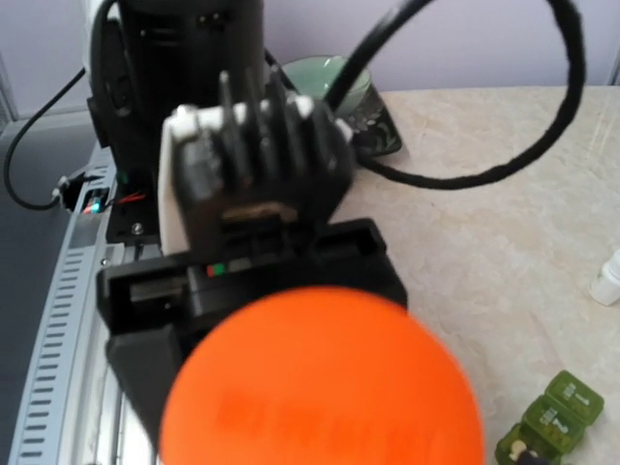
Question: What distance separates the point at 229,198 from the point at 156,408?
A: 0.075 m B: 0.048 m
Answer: A

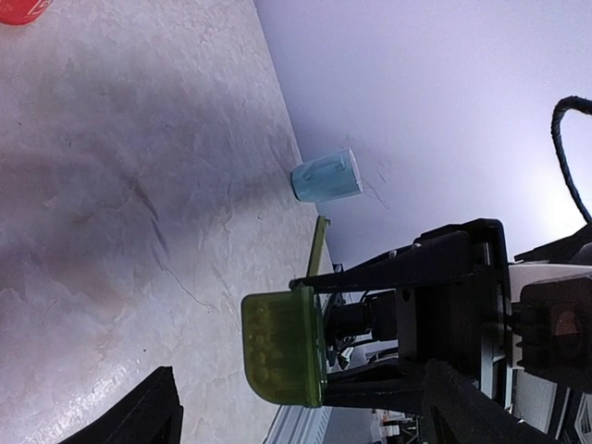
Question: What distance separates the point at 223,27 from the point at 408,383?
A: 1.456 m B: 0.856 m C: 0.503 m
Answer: C

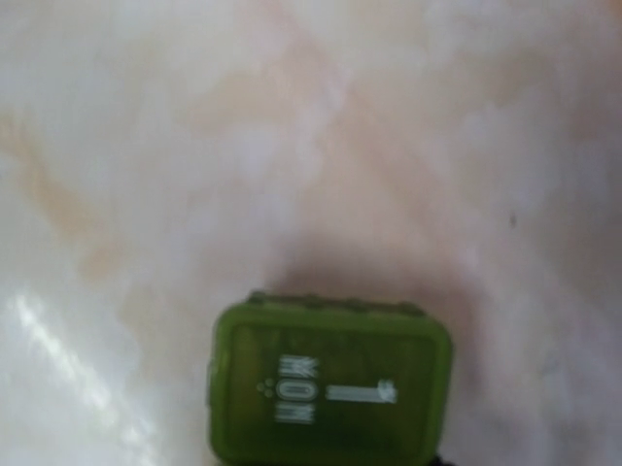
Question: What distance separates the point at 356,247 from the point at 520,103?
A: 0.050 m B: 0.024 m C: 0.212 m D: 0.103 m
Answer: A

